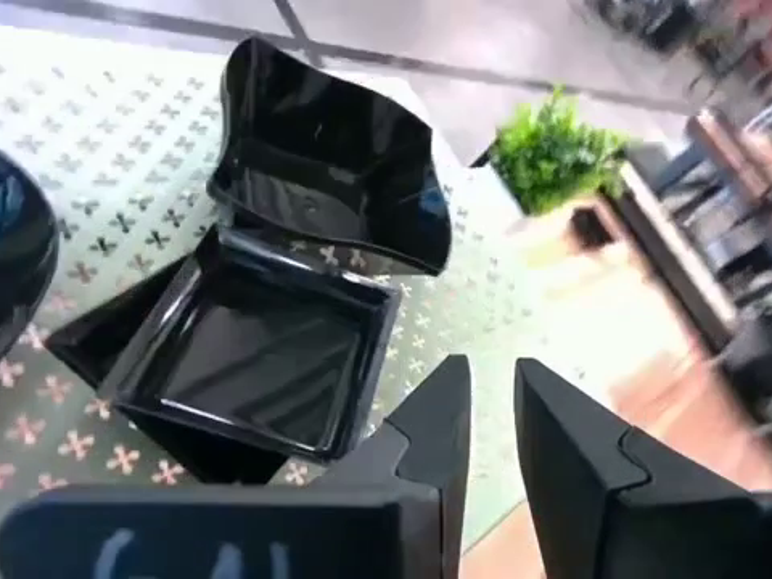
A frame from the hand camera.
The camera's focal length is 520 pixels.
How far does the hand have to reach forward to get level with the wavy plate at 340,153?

5.5 inches

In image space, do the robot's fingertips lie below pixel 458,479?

Nope

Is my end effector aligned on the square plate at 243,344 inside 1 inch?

Nope

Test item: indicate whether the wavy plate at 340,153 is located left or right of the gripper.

Left

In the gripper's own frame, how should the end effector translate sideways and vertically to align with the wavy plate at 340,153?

2.4 inches left, 1.4 inches up

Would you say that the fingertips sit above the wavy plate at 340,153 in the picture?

Nope

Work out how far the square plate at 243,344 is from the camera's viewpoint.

6.1 inches

